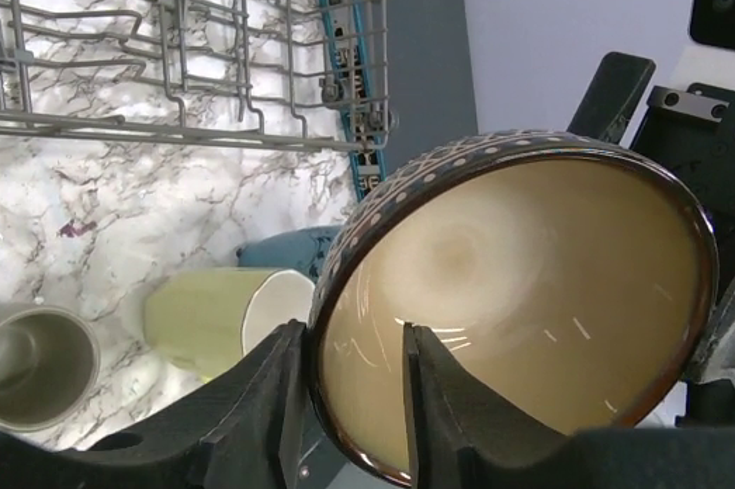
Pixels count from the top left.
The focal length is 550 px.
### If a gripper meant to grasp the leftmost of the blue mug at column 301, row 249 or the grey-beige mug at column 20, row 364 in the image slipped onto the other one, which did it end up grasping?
The blue mug

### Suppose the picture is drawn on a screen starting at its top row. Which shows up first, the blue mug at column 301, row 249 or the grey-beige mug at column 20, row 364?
The blue mug

